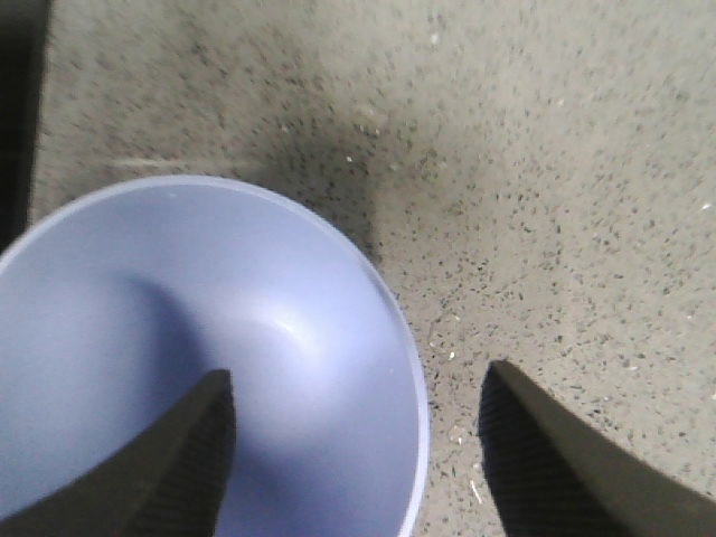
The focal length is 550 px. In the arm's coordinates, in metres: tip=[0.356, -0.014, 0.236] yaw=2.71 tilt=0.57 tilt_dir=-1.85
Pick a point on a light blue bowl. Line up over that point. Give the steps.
Light blue bowl: pixel (162, 280)
Going straight down, the gripper lands at: (384, 392)
Offset right in the image: about -0.086 m
Offset up in the image: about 0.045 m
Image right, in the arm's axes = (cos(yaw), sin(yaw)) = (cos(2.71), sin(2.71)) = (-0.908, 0.418)
Image up, in the arm's axes = (-sin(yaw), cos(yaw)) = (-0.418, -0.908)
Move = offset right * image right + offset up * image up = -0.086 * (-0.908, 0.418) + 0.045 * (-0.418, -0.908) = (0.059, -0.077) m
New position = tip + move = (0.356, -0.014) + (0.059, -0.077) = (0.415, -0.091) m
Length of the move = sqrt(0.059^2 + (-0.077)^2) = 0.097 m
Lined up to begin with (within 0.02 m)? 0.097 >= 0.02, so no
